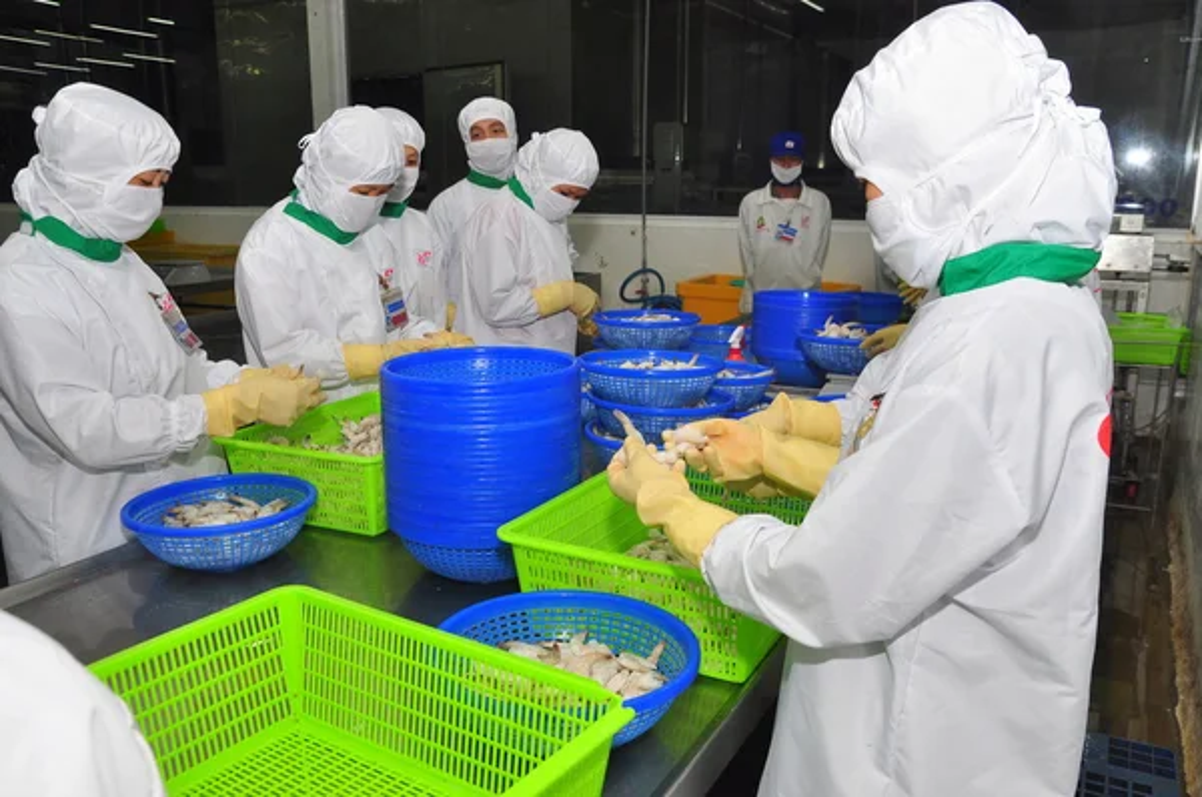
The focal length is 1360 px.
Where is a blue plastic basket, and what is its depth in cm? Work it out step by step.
Location: (602, 627)
Edges: (451, 615), (696, 667)
Apparent span = √((696 - 451)² + (667 - 615)²) = 250 px
True span ≈ 28.9 cm
Depth = focal length · true span / apparent span = 1360 · 28.9 / 250 = 157.2 cm
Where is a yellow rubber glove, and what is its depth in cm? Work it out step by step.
Location: (764, 457)
Edges: (686, 457), (830, 469)
Apparent span = √((830 - 686)² + (469 - 457)²) = 144 px
True span ≈ 18.6 cm
Depth = focal length · true span / apparent span = 1360 · 18.6 / 144 = 175.7 cm
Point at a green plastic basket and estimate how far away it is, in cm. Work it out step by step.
Location: (602, 565)
Edges: (513, 521), (778, 633)
Apparent span = √((778 - 513)² + (633 - 521)²) = 288 px
True span ≈ 34.3 cm
Depth = focal length · true span / apparent span = 1360 · 34.3 / 288 = 162.0 cm
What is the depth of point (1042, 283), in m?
1.374
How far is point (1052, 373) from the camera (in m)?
1.333
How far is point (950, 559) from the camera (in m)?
1.315
